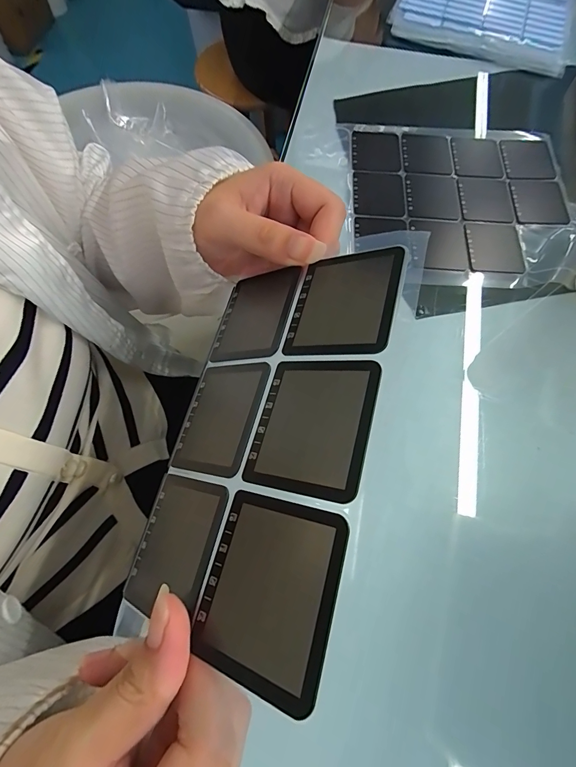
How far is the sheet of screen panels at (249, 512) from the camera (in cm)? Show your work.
Edges: (389, 247), (293, 718)
Actual span ≈ 21.2 cm
Span in pixels = sqrt((389 - 293)^2 + (718 - 247)^2) = 481 px
Focal length ≈ 360 px
Distance = focal length * actual span / span in pixels = 360 * 21.2 / 481 = 15.9 cm
